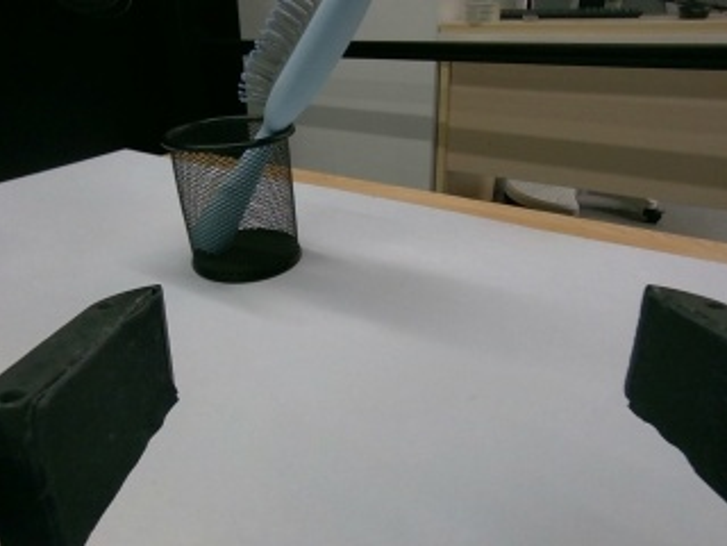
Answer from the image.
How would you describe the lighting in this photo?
Dim and soft, with faint shadows
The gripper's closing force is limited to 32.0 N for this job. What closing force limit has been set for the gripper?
The closing force limit is 32.0 N.
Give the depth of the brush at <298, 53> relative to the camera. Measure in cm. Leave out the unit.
27.6
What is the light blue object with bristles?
It is a hairbrush.
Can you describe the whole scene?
A black mesh holder with a light blue hairbrush standing in it sits on a white tabletop with a wooden edge. Two dark gripper fingers reach in from the left and right sides. Behind the table are a dark area on the left and office-style furniture on the right.
